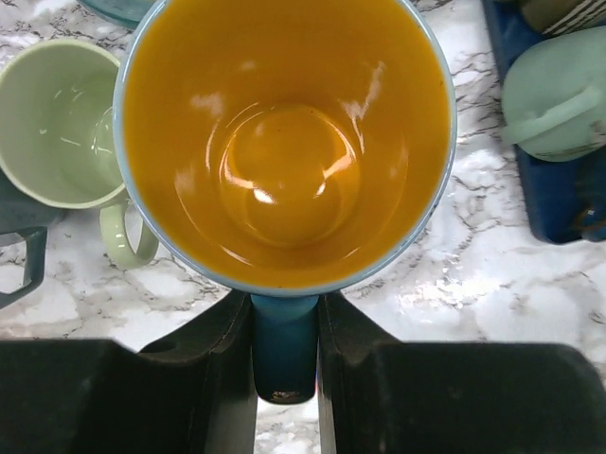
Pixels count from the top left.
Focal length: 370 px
How far away from the viewer does the point at (315, 351) sit? Answer: 0.11 metres from the camera.
How far away from the viewer does the point at (215, 383) sit? Answer: 0.07 metres from the camera.
How far away from the viewer does the point at (173, 268) sit? Answer: 0.29 metres from the camera.
How far away from the viewer does the point at (197, 161) sit? Answer: 0.13 metres from the camera.
How far away from the viewer does the point at (368, 48) sit? Answer: 0.11 metres from the camera.
How far away from the viewer does the point at (460, 68) sit? Answer: 0.27 metres from the camera.
